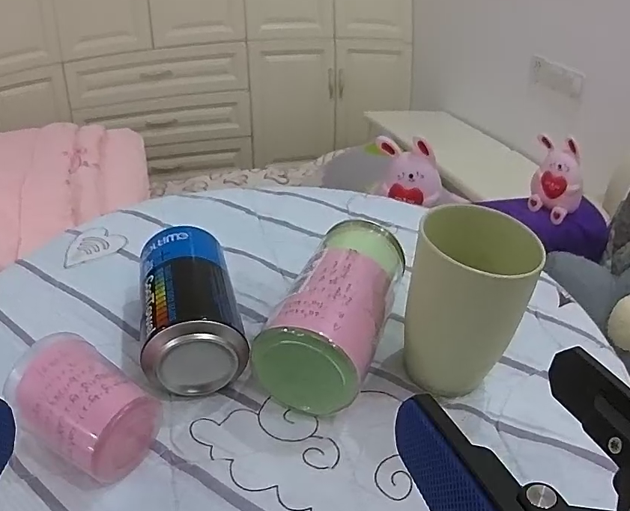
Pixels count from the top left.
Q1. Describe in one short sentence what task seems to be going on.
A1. A gripper seems to be about to handle a cup or one of the containers lying beside it.

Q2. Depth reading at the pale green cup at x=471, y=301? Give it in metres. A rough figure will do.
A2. 0.2 m

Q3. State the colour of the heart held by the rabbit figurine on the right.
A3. red

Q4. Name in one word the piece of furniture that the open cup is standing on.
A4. table

